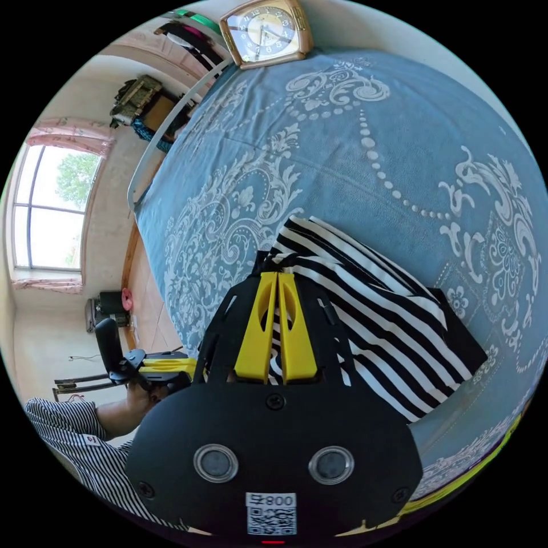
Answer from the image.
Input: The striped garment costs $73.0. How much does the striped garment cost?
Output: $73.0
Input: Depth reading at the bedspread located at (354,161), in cm? Digits only.
Output: 19.1
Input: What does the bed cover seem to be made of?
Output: Fabric
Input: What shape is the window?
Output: The window is roughly rectangular.
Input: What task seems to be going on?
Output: Someone seems to be using a gripper to handle or fold a striped garment on a bed.
